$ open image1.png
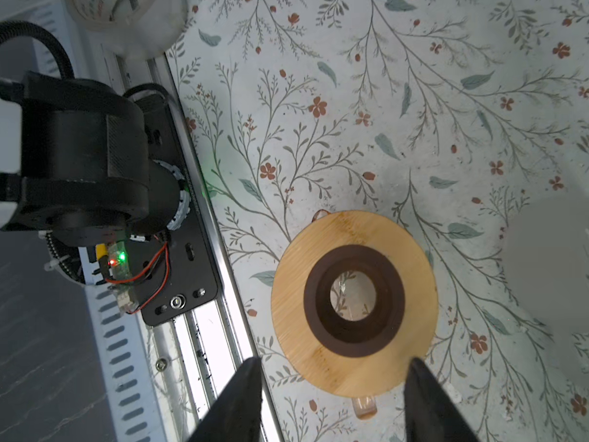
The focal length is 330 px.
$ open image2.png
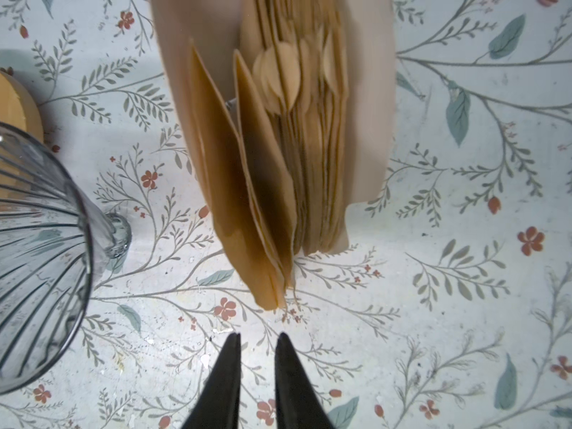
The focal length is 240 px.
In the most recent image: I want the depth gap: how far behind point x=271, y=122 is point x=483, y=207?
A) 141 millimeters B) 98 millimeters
B)
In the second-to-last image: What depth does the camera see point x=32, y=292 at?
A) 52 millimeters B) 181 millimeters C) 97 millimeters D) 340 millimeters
D)
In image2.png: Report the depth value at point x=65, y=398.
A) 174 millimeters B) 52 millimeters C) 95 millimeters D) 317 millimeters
A)
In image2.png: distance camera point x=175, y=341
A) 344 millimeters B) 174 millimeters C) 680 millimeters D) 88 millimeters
B)
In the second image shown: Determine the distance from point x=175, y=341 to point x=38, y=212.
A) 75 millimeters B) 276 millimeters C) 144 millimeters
C)
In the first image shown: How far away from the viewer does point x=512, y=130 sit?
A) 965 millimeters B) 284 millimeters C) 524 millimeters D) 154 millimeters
B)
